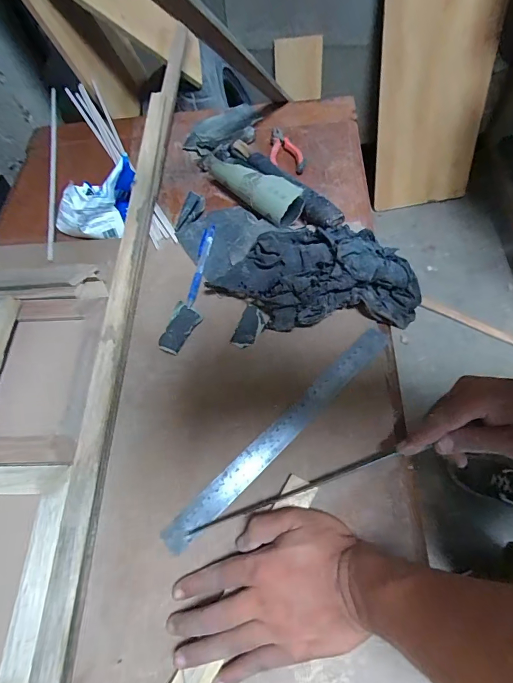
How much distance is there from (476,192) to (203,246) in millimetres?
1439

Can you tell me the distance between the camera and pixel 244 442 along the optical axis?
397mm

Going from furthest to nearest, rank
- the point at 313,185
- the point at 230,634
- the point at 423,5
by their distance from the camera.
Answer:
the point at 423,5, the point at 313,185, the point at 230,634

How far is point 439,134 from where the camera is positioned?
133.8cm

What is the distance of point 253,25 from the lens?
101.4cm

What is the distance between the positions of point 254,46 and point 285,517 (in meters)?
1.332

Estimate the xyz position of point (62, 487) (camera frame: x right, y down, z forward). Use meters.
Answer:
(-0.198, 0.150, 0.373)

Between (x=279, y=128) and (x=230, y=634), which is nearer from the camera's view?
(x=230, y=634)

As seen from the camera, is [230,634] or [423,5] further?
[423,5]

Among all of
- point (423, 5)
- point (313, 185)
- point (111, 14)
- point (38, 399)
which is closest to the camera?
point (38, 399)

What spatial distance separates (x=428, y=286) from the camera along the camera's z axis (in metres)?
1.291

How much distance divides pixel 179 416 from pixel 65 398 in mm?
134

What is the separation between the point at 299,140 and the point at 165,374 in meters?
0.446

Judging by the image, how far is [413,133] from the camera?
131.8 centimetres

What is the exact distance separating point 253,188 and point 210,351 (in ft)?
0.804

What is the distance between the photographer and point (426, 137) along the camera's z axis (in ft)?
4.393

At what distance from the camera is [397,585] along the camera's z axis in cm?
24.2

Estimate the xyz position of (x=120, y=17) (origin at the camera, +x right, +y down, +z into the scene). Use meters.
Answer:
(-0.248, -0.590, 0.665)

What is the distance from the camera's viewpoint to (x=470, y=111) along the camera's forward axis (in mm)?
1316

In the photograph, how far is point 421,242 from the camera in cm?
137.2

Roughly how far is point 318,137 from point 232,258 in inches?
11.20

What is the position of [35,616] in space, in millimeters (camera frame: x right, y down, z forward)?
(-198, 247, 328)

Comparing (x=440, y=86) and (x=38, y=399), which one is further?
(x=440, y=86)
